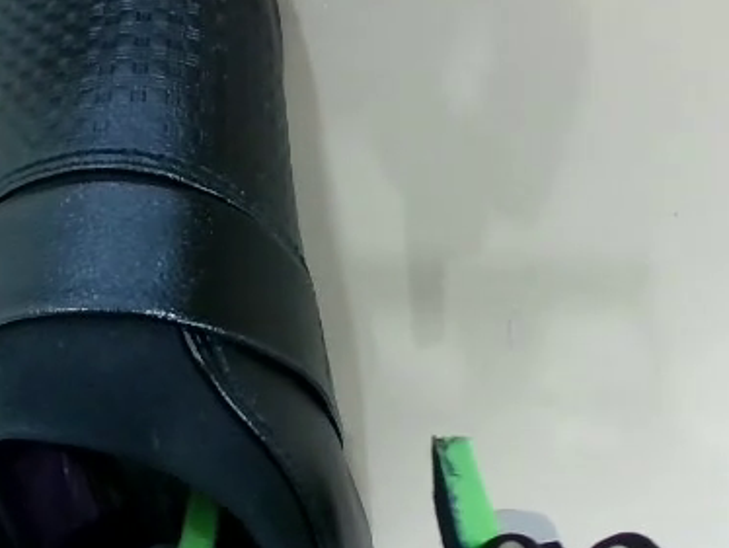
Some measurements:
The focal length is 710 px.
depth to the spot at pixel column 716, row 209 - 0.17 m.
which nearer the spot at pixel column 102, row 82 or the spot at pixel column 355, row 240 - The spot at pixel column 102, row 82.
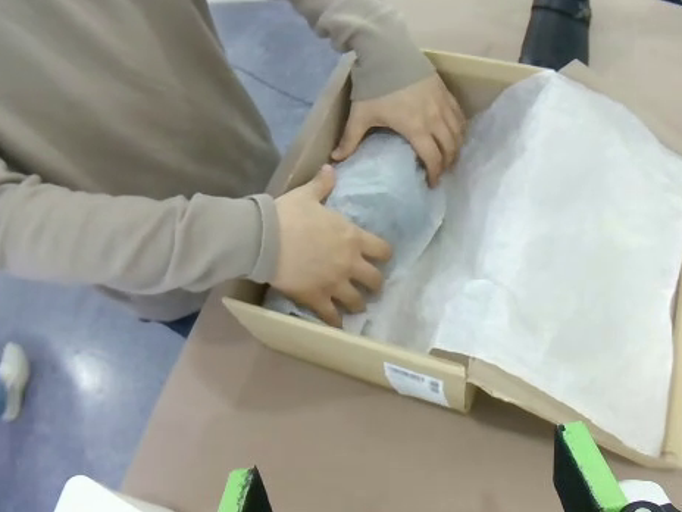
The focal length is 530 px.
depth to the spot at pixel column 396, row 377 - 0.44 m.
which nearer the spot at pixel column 543, row 144 or the spot at pixel column 125, row 418 - The spot at pixel column 543, row 144.
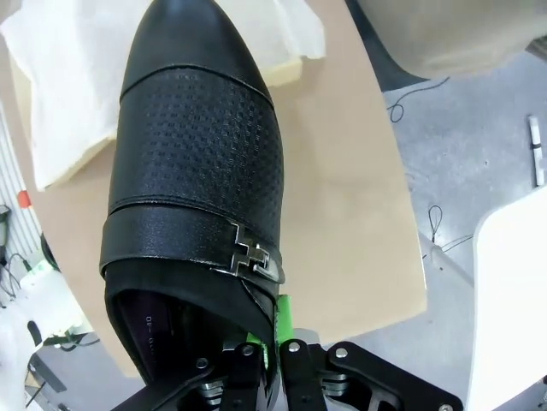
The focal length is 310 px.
depth to the spot at pixel column 173, row 212 - 0.09 m.
which nearer the spot at pixel column 221, row 163 or the spot at pixel column 497, row 290 - The spot at pixel column 221, row 163.
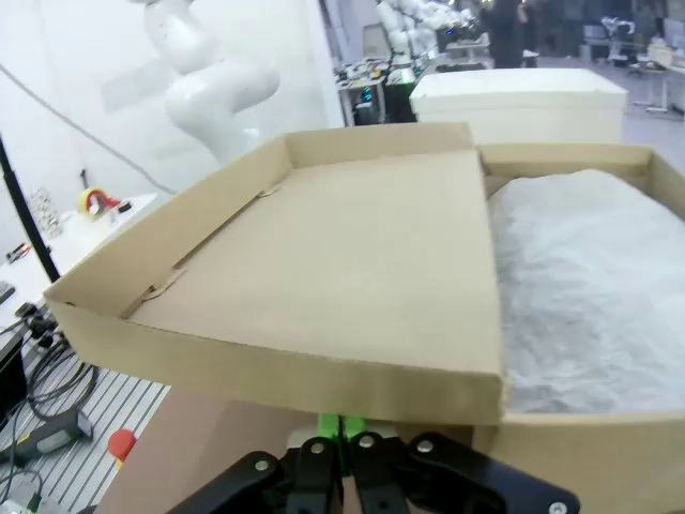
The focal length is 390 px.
depth to the spot at pixel column 112, row 330 - 0.13 m.
which nearer the spot at pixel column 222, row 316 or the spot at pixel column 503, row 480 - The spot at pixel column 503, row 480.
